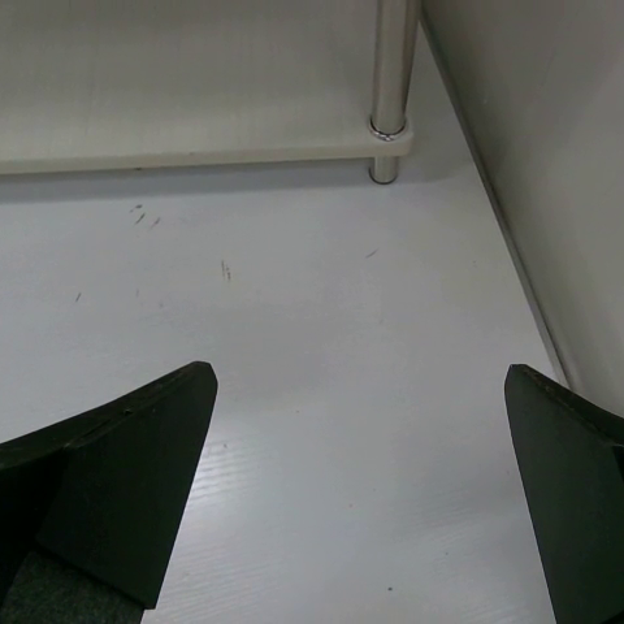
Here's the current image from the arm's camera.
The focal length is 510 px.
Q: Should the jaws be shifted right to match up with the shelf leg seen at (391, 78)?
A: yes
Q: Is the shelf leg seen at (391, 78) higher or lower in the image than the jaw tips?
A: The shelf leg seen at (391, 78) is higher in the image.
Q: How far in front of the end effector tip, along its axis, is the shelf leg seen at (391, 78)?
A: 23.8 cm ahead.
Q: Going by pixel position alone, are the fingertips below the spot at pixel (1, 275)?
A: Yes.
